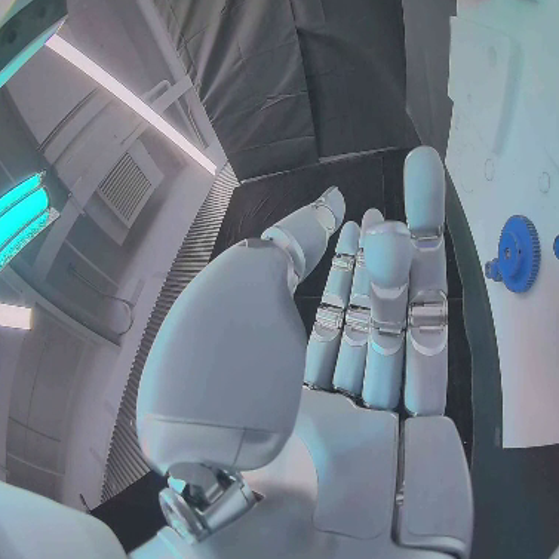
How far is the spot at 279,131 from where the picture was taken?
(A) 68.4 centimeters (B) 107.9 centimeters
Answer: B
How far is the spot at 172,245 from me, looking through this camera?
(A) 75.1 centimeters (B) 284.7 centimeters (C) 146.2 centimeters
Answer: C
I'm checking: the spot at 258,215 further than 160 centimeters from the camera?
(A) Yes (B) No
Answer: B
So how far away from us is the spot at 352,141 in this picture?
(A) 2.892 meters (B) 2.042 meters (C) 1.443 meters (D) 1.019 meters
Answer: D
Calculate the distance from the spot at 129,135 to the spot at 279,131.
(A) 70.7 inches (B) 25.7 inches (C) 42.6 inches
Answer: C
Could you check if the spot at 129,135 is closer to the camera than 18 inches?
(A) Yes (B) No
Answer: B
